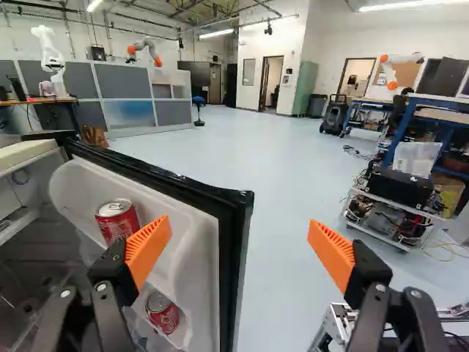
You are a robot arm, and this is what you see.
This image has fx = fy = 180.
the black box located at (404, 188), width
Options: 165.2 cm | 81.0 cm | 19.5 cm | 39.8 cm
19.5 cm
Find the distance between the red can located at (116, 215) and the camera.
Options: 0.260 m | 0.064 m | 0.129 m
0.260 m
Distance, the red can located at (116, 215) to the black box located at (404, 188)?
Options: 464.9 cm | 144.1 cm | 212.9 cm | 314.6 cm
144.1 cm
